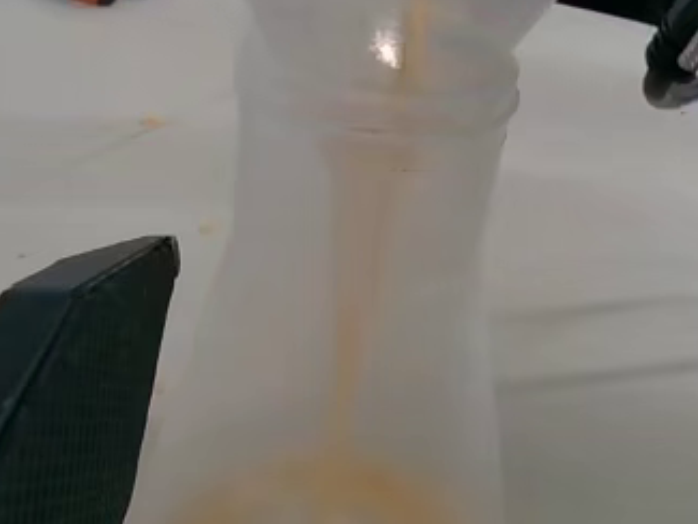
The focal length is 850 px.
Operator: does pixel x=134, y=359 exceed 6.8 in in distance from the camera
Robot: no
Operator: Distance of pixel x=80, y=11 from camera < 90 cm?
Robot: yes
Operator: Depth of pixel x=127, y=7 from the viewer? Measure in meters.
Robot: Looks like 0.583 m.
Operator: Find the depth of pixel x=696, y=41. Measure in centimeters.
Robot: About 15.7 cm.
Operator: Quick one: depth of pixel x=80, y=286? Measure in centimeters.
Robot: About 7.7 cm from the camera.
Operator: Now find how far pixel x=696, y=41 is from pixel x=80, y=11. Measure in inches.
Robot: My estimate is 19.2 in.
